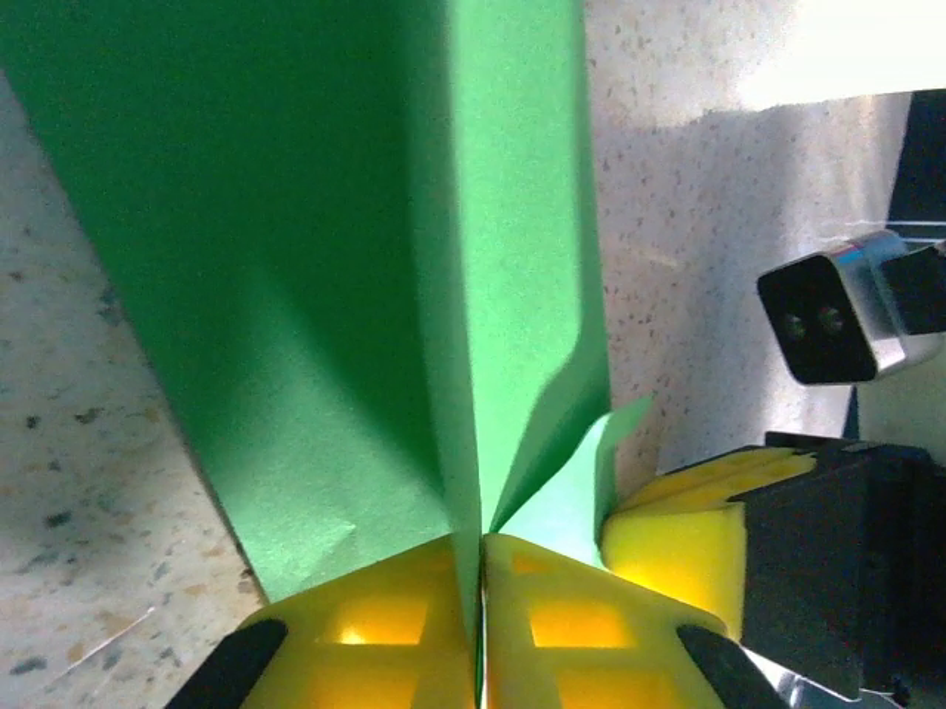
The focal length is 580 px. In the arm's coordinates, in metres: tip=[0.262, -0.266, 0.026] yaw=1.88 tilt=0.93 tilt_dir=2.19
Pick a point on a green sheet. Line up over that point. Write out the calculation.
Green sheet: at (333, 198)
Spot straight below the gripper: (421, 537)
Offset right in the picture ≈ -0.014 m
Offset up in the picture ≈ 0.058 m
Picture right, in the arm's axes = (cos(yaw), sin(yaw)) = (cos(1.88), sin(1.88)) = (-0.304, 0.953)
Picture up, in the arm's axes = (-sin(yaw), cos(yaw)) = (-0.953, -0.304)
Move = offset right × picture right + offset up × picture up = -0.014 × (-0.304, 0.953) + 0.058 × (-0.953, -0.304) = (-0.051, -0.031) m
Target = tip + move = (0.262, -0.266) + (-0.051, -0.031) = (0.211, -0.297) m
Distance to move = √((-0.051)² + (-0.031)²) = 0.060 m
Lined up before moving (within 0.02 m)? 0.060 ≥ 0.02, so no
